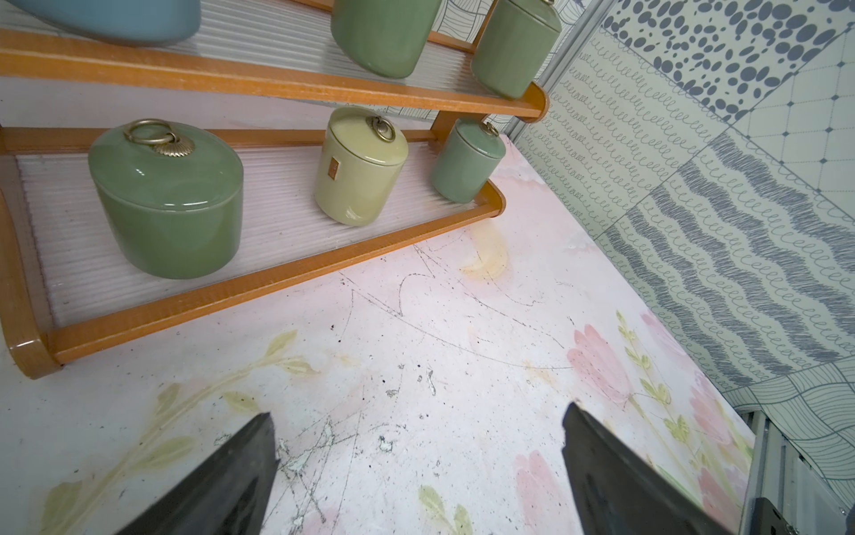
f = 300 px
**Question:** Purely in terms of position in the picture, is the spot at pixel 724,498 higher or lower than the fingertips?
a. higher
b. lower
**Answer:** b. lower

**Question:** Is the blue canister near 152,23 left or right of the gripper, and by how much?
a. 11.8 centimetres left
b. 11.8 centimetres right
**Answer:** a. 11.8 centimetres left

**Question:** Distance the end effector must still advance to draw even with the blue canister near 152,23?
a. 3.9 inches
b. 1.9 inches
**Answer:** a. 3.9 inches

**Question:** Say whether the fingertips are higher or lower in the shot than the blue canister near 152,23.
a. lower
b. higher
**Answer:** a. lower

